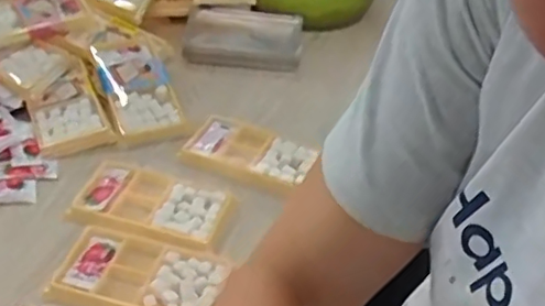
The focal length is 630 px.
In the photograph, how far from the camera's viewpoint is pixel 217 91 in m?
0.728

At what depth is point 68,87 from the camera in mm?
665

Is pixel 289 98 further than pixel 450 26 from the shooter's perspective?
Yes

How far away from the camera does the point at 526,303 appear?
0.805ft

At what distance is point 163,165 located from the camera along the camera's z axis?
0.605 metres

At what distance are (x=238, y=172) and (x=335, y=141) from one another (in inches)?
11.11

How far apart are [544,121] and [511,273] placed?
0.202ft

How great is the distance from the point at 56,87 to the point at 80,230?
0.208m

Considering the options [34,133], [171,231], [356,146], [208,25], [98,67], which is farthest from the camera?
[208,25]

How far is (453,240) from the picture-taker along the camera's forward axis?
287mm

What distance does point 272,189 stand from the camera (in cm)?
58.5

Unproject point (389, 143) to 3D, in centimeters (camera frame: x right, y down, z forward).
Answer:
(5.4, -0.4, 30.0)

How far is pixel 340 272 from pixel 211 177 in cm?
27.6

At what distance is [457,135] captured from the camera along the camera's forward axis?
0.962 ft

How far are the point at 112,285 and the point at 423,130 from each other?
0.282 meters

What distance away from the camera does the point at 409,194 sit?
0.990 feet

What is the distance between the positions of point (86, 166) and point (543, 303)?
456 mm

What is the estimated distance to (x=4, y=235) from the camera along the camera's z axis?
1.734 feet

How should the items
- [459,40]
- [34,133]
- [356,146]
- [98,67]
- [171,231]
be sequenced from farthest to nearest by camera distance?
1. [98,67]
2. [34,133]
3. [171,231]
4. [356,146]
5. [459,40]

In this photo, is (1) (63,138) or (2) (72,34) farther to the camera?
(2) (72,34)

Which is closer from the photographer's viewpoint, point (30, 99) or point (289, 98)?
point (30, 99)

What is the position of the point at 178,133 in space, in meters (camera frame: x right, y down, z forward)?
(-0.097, -0.020, 0.650)

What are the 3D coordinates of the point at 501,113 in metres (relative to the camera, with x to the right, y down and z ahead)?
(0.094, -0.016, 0.269)
